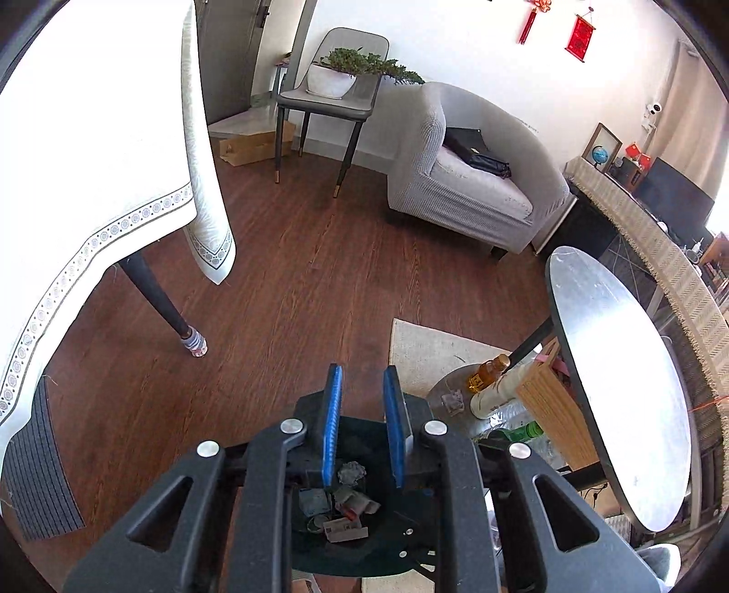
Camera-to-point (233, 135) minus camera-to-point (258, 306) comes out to 77 cm.
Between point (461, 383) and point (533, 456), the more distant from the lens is point (461, 383).
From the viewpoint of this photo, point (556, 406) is 31 cm away.
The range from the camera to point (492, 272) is 122 cm.
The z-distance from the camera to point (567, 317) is 23 cm.
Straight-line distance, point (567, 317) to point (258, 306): 74 cm.
